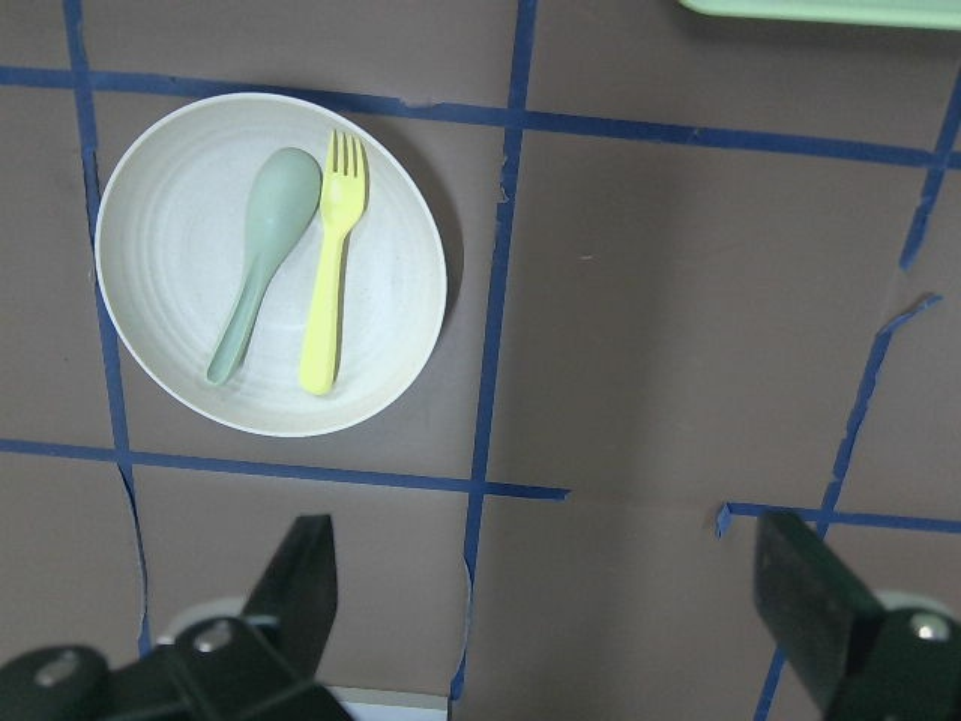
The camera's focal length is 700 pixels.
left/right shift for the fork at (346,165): 98mm to the left
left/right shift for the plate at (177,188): 196mm to the left
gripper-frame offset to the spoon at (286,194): 134mm to the left, then 80mm up, then 254mm forward
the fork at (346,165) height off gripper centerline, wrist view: 95mm up
